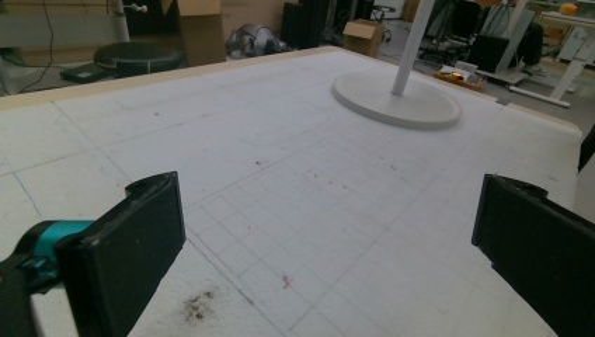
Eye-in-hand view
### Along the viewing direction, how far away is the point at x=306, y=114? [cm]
About 42.2 cm.

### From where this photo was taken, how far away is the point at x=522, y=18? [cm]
Estimated at 322.7 cm.

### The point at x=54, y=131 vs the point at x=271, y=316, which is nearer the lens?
Going with the point at x=271, y=316.

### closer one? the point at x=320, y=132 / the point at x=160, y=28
The point at x=320, y=132 is closer to the camera.

